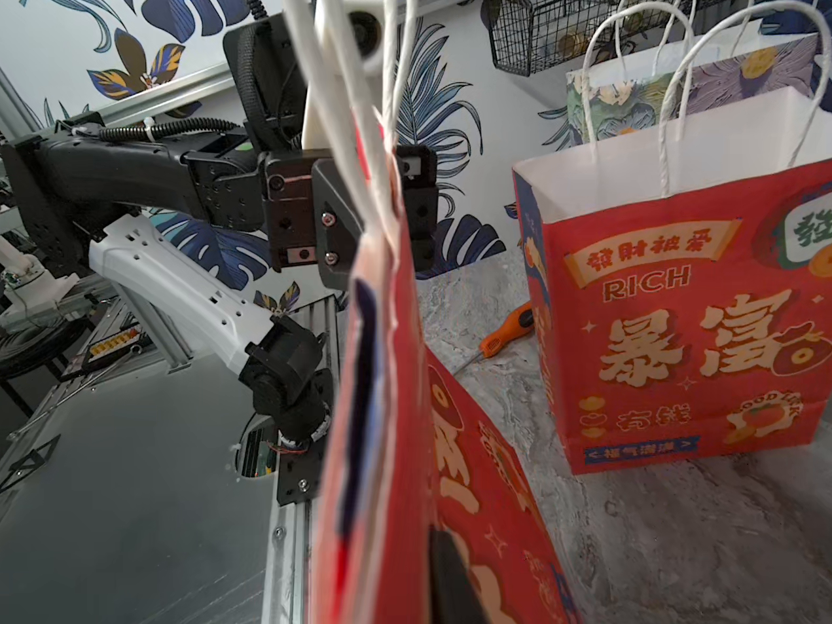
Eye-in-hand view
sideways offset of the bag at (700, 290) from fingertips ... 20.5cm right
the bag at (700, 290) depth value ... 31.1cm
